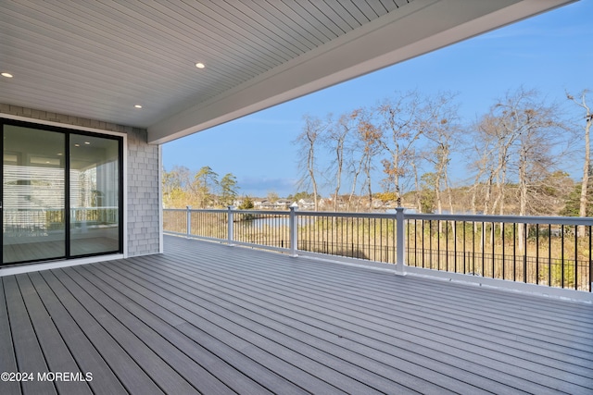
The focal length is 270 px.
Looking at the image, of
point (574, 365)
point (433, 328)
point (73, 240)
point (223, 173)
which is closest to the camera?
point (574, 365)

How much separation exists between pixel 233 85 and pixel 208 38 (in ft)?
3.60

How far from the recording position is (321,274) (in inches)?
157

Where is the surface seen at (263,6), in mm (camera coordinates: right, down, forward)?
(-267, -1559, 2215)

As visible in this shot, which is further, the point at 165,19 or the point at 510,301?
the point at 510,301

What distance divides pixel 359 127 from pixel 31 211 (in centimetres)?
948

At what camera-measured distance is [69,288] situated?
3516 mm

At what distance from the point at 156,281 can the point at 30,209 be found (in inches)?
108

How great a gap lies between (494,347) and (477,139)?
759cm

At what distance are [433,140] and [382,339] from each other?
8.33m

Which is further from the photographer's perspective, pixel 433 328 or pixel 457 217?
pixel 457 217

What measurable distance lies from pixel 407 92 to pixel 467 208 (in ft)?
14.5

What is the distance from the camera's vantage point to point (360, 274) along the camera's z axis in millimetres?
3930

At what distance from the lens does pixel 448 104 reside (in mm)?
8805

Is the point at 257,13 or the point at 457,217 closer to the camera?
the point at 257,13

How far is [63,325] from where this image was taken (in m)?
2.40

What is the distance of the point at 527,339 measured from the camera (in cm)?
203

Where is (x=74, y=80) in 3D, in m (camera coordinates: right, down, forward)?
(-2.81, -1.49, 3.45)

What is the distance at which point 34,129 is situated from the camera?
4574 mm

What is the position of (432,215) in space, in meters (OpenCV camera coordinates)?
(1.87, 0.24, 3.75)

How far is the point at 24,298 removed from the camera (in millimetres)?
3131

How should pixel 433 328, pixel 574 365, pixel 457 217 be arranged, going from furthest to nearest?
pixel 457 217 → pixel 433 328 → pixel 574 365

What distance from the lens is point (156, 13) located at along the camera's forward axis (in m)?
2.27
